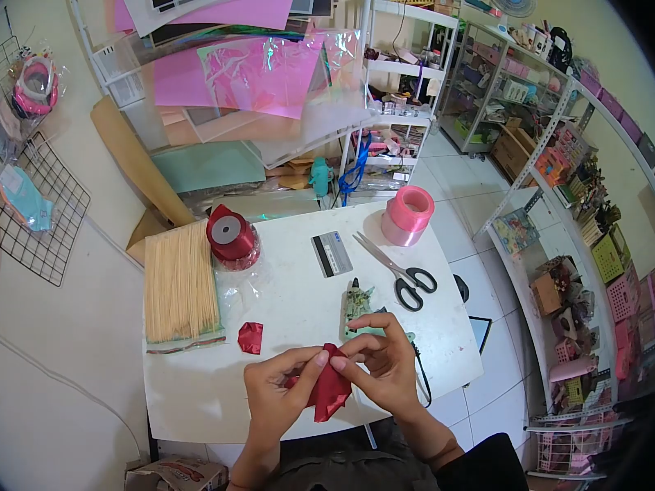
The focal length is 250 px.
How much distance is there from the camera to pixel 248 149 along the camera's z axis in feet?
3.159

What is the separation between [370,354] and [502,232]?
123.6 centimetres

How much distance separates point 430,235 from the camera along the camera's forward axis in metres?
0.483

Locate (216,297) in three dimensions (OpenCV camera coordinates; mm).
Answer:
(-182, 88, 385)

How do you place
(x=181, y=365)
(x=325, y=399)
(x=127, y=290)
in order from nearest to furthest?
(x=325, y=399), (x=181, y=365), (x=127, y=290)

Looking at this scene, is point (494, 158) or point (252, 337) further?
point (494, 158)

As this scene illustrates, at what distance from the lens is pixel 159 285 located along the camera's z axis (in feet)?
1.227

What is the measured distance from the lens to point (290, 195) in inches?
53.77

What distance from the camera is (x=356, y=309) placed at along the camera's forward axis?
38.2 centimetres

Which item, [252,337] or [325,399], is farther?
[252,337]

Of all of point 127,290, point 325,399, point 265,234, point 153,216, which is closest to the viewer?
point 325,399

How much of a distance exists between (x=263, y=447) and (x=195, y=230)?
0.398 meters

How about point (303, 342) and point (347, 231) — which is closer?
point (303, 342)

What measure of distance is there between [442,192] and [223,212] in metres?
1.430

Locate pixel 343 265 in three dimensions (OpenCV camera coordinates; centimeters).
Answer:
(2.9, 3.5, 44.2)

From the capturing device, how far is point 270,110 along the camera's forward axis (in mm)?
784

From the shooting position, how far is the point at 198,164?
974 mm

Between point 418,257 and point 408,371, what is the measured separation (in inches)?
11.22

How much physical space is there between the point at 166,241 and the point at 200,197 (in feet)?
3.205

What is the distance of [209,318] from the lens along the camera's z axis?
365mm

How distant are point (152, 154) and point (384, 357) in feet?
3.952

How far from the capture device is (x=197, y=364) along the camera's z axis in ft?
1.093

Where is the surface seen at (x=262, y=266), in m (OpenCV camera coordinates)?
(-0.113, 0.037, 0.428)
